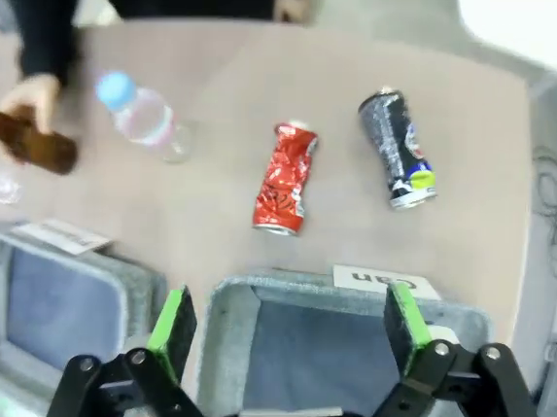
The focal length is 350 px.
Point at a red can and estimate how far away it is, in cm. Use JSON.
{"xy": [278, 211], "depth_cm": 37.1}
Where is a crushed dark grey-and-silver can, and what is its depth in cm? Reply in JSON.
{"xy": [384, 114], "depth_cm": 36.7}
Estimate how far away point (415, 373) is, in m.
0.087
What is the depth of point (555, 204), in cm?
118.5
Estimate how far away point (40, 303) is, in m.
0.408
